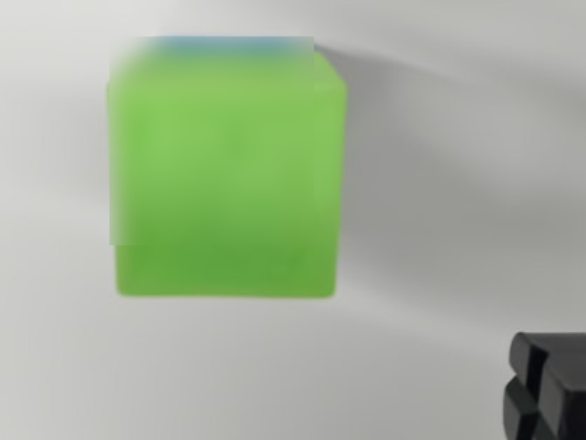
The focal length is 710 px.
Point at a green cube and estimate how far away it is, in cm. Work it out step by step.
Pixel: (227, 124)
Edges: (111, 167), (341, 167)
Size in pixels = 341 - 111 = 230 px
Physical size: about 5.3 cm
Depth = focal length * physical size / size in pixels = 710 * 5.3 / 230 = 16.4 cm
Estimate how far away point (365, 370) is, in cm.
29.4
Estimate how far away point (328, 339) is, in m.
0.290
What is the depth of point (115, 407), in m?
0.299
